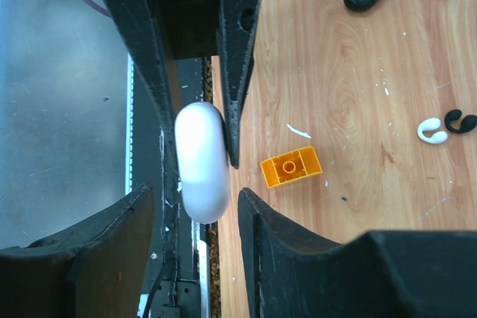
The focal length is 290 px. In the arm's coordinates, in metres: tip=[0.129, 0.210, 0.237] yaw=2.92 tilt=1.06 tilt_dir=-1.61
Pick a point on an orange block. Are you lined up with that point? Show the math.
Orange block: pixel (294, 165)
Spot straight below the gripper: (195, 191)
Gap right in the picture ≈ 0.045 m
Gap up in the picture ≈ 0.034 m
Picture right, in the arm's axes = (cos(yaw), sin(yaw)) = (cos(2.92), sin(2.92)) = (-0.976, 0.220)
Picture up, in the arm's axes = (-sin(yaw), cos(yaw)) = (-0.220, -0.976)
Move = gap right × picture right + gap up × picture up = 0.045 × (-0.976, 0.220) + 0.034 × (-0.220, -0.976) = (-0.051, -0.023) m
Target = tip + move = (0.129, 0.210) + (-0.051, -0.023) = (0.078, 0.187) m
Length of the move = √((-0.051)² + (-0.023)²) = 0.056 m
Lined up (within 0.02 m)? 0.056 ≥ 0.02, so no
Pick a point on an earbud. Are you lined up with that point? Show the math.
Earbud: pixel (430, 124)
Spot straight below the gripper: (195, 191)
Gap right in the picture ≈ 0.183 m
Gap up in the picture ≈ 0.074 m
Picture right, in the arm's axes = (cos(yaw), sin(yaw)) = (cos(2.92), sin(2.92)) = (-0.976, 0.220)
Picture up, in the arm's axes = (-sin(yaw), cos(yaw)) = (-0.220, -0.976)
Move = gap right × picture right + gap up × picture up = 0.183 × (-0.976, 0.220) + 0.074 × (-0.220, -0.976) = (-0.195, -0.032) m
Target = tip + move = (0.129, 0.210) + (-0.195, -0.032) = (-0.066, 0.178) m
Length of the move = √((-0.195)² + (-0.032)²) = 0.198 m
Lined up (within 0.02 m)? 0.198 ≥ 0.02, so no
